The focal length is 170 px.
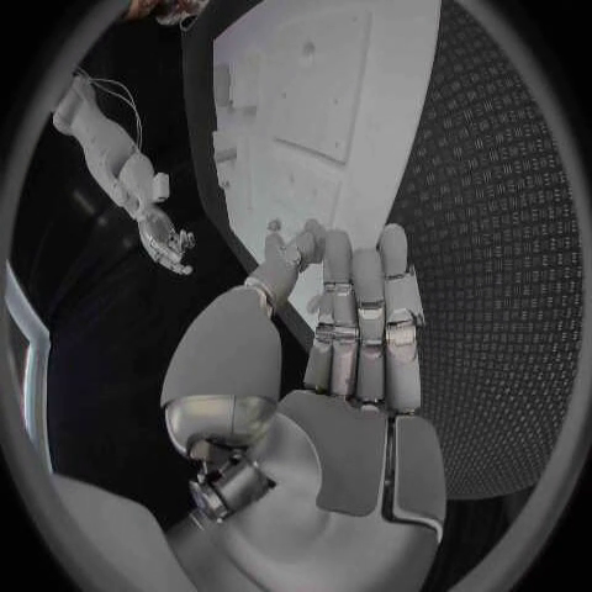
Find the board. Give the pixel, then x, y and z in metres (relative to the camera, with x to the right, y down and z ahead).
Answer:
(395,123), at (0.072, -0.104, 0.089)

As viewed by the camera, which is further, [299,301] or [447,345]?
[299,301]

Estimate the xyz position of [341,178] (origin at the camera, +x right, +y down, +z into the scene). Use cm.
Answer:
(4.1, -9.1, 14.5)

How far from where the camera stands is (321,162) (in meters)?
0.151

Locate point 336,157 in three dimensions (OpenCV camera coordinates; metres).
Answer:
(0.034, -0.100, 0.131)

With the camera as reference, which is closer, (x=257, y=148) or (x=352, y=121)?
(x=352, y=121)

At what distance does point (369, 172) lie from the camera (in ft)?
0.403

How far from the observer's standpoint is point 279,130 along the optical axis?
0.161 meters

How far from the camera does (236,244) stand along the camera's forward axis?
1.553 ft

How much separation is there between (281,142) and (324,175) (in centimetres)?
7.7

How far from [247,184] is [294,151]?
0.131 m

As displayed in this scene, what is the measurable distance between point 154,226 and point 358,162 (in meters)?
0.382

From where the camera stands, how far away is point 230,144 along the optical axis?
0.800 feet

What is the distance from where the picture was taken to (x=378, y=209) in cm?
13.2

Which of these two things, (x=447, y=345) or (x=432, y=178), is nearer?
(x=432, y=178)

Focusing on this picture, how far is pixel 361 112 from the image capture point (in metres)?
0.101

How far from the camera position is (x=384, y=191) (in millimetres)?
121

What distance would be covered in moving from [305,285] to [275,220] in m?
0.094
